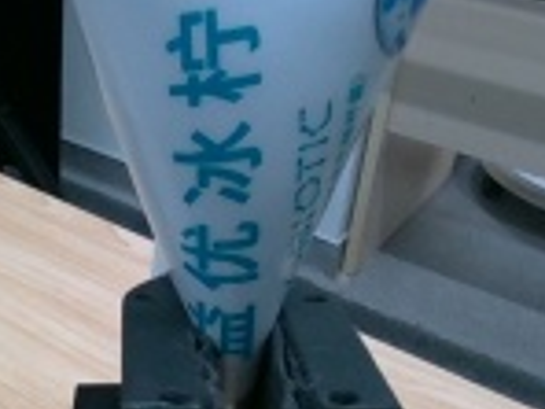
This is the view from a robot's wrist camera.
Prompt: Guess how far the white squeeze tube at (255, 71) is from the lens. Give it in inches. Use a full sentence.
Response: The camera sees the white squeeze tube at (255, 71) at a depth of 2.6 in.

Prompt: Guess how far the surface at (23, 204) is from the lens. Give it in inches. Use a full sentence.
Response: The camera sees the surface at (23, 204) at a depth of 23.9 in.

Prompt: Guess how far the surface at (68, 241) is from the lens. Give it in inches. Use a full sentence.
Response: The camera sees the surface at (68, 241) at a depth of 22.4 in.

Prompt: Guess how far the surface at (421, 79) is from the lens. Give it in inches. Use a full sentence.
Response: The camera sees the surface at (421, 79) at a depth of 59.0 in.

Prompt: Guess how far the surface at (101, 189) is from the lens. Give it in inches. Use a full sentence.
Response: The camera sees the surface at (101, 189) at a depth of 72.5 in.

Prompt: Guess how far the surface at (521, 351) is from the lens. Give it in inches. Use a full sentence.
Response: The camera sees the surface at (521, 351) at a depth of 62.4 in.

